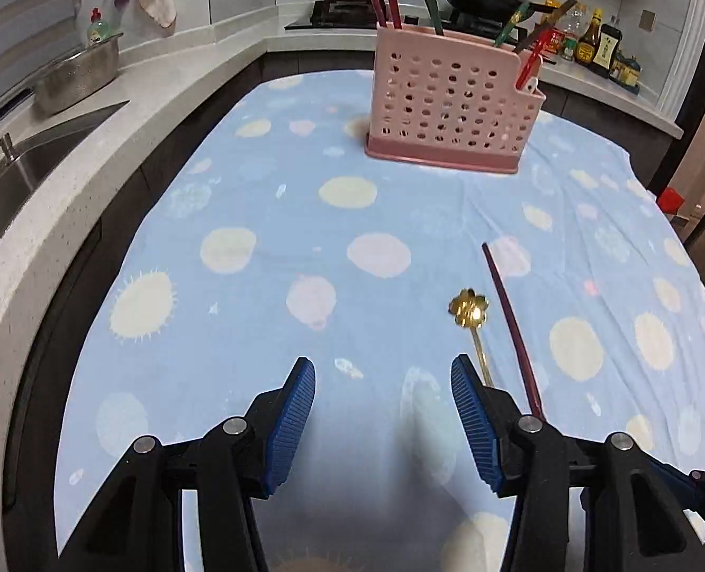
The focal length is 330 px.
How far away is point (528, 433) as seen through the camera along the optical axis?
0.069 metres

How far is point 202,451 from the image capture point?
2.66 inches

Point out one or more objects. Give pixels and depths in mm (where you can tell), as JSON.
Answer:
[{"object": "steel bowl", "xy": [75, 74]}, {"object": "gold flower-bowl spoon", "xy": [473, 325], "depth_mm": 213}, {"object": "pink perforated utensil holder", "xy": [451, 104], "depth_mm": 275}, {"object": "blue dotted cloth", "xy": [274, 251], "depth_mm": 250}, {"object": "sink", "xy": [19, 160]}, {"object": "dark red chopstick", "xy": [510, 320], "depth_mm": 216}]

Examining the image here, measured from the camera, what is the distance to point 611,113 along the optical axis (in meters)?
0.624

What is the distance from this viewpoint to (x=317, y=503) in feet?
0.479

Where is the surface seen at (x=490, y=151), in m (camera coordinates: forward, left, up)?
(0.317, -0.152, 0.151)

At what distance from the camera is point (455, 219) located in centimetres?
27.8

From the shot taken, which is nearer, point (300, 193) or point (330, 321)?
point (330, 321)

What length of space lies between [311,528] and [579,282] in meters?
0.280

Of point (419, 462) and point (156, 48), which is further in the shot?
point (156, 48)

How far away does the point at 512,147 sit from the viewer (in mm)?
317

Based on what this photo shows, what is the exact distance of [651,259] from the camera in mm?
262

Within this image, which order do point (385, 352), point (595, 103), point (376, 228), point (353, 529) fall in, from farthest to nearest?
point (595, 103) → point (376, 228) → point (385, 352) → point (353, 529)

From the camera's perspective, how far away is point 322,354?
0.200 meters

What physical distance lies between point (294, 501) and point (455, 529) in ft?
0.291

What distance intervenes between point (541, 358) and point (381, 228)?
0.163 metres

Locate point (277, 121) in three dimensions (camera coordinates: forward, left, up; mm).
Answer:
(379, 101, 212)

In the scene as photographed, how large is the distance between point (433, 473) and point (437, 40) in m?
0.331
